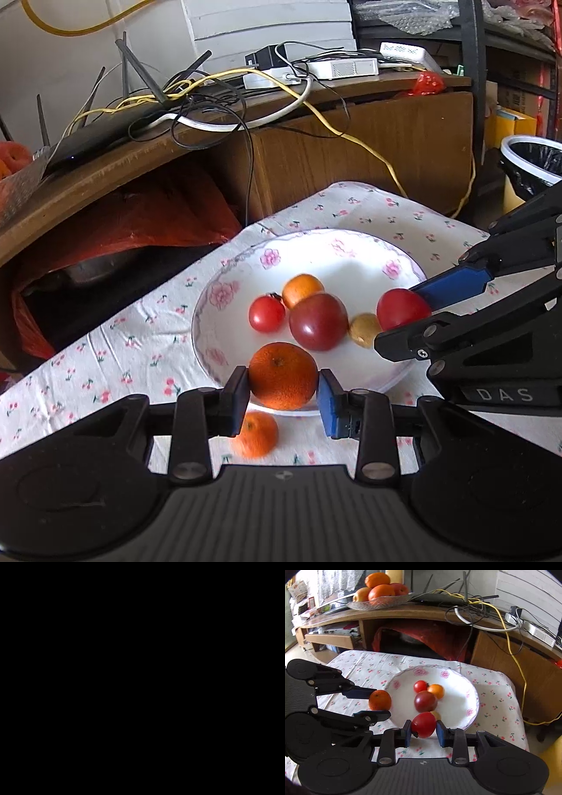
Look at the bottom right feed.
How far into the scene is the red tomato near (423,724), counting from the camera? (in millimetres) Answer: Its depth is about 134mm.
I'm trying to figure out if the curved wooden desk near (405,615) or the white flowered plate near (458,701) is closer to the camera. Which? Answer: The nearer one is the white flowered plate.
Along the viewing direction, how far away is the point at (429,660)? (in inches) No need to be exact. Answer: Estimated at 14in.
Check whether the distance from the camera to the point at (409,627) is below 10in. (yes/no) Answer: No
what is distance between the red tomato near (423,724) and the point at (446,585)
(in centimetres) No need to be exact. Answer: approx 66cm
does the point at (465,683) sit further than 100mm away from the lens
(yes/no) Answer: Yes
